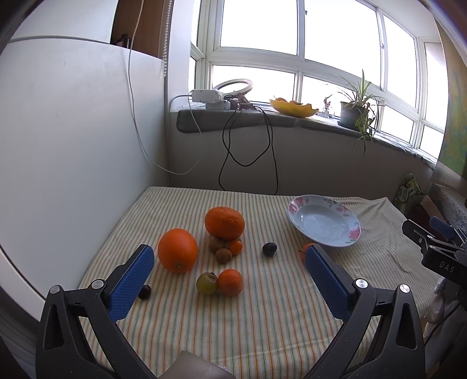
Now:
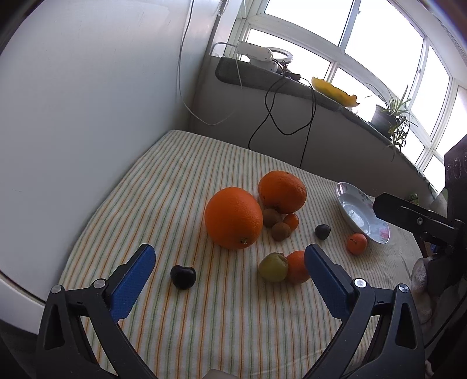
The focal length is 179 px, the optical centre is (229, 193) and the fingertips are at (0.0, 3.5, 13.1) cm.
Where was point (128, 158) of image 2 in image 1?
[112, 218]
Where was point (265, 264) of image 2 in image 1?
[198, 281]
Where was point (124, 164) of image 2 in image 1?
[110, 224]
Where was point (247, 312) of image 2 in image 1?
[186, 316]
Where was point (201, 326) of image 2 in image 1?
[154, 323]
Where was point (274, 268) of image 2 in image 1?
[204, 284]
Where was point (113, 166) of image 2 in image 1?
[103, 226]
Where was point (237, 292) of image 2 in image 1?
[181, 302]
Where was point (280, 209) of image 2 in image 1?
[222, 237]
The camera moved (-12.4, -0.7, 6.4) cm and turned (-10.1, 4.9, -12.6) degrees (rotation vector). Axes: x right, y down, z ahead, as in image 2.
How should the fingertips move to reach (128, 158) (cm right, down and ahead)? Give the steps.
In image 1: (112, 218)
Lens distortion: too large to triangulate
Depth ≈ 25.1 cm
Right of the camera ≈ -16.3 cm
Down from the camera ≈ -5.7 cm
From the fingertips = (right, down, depth) - fingertips = (-16.3, -5.7, 25.1) - (0.0, 3.5, 13.1) = (-16.3, -9.2, 12.0) cm
Would closing now pinch that exact spot? no
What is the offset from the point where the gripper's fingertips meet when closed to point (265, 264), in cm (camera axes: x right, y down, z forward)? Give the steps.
In image 1: (198, 281)
Lens distortion: too large to triangulate
Depth ≈ 17.7 cm
Right of the camera ≈ 3.8 cm
Down from the camera ≈ 7.5 cm
From the fingertips = (right, down, depth) - fingertips = (3.8, 7.5, 17.7) - (0.0, 3.5, 13.1) = (3.8, 4.0, 4.6) cm
Would closing now pinch that exact spot? no
